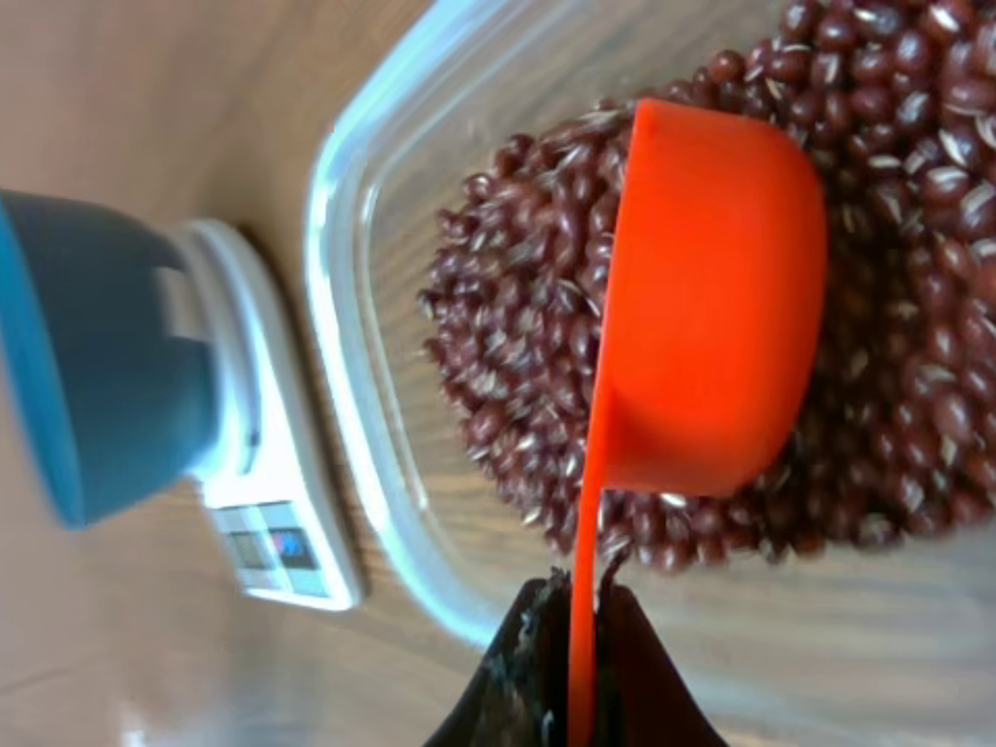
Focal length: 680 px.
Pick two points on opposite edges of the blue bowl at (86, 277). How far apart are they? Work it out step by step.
Actual size: about 14.0 cm
Opposite edges: (64, 199), (147, 497)
Apparent size = sqrt((147 - 64)^2 + (497 - 199)^2) = 309 px
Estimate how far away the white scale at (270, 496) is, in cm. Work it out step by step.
Actual size: about 21.4 cm
Opposite edges: (191, 222), (298, 604)
Apparent size = sqrt((298 - 191)^2 + (604 - 222)^2) = 397 px
Distance from the camera = focal length * actual size / apparent size = 680 * 21.4 / 397 = 36.7 cm
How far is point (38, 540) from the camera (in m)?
0.93
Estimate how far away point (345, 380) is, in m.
0.32
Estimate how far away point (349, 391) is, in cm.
31.6
